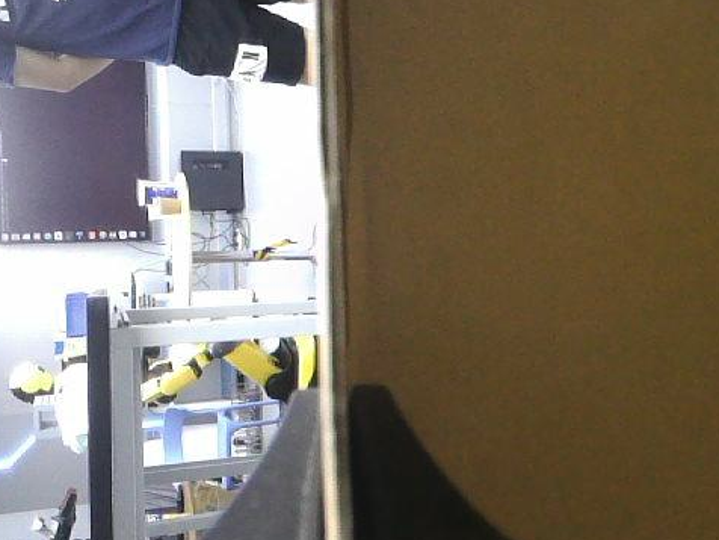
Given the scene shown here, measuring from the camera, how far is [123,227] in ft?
18.95

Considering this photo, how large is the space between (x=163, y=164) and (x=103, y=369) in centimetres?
452.6

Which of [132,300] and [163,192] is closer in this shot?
[163,192]

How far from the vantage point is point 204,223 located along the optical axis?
5.91m

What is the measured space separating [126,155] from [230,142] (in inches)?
32.24

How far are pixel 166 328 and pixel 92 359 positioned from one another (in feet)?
0.58

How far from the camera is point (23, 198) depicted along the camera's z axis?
18.098ft

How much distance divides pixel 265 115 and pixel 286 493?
5183 mm

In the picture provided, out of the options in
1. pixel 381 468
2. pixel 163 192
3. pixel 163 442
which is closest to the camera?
pixel 381 468

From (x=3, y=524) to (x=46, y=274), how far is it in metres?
1.91

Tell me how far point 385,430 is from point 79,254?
19.666ft

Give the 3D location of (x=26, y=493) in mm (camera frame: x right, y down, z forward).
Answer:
(-2552, 1713, 5754)

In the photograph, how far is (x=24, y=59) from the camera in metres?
1.79

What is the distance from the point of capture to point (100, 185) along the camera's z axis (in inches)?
224.32

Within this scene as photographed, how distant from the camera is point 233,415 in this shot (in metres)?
4.66

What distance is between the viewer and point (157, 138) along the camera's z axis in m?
5.80

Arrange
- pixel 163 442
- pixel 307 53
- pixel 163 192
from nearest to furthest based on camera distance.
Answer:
pixel 307 53, pixel 163 192, pixel 163 442

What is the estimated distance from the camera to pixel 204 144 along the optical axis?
19.490 feet

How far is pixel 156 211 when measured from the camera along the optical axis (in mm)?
3290

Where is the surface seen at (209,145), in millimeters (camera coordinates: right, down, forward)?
(-1211, -1000, 5954)

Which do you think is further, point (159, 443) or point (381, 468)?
point (159, 443)

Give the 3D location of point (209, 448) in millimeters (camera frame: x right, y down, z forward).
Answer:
(-968, 1147, 4830)
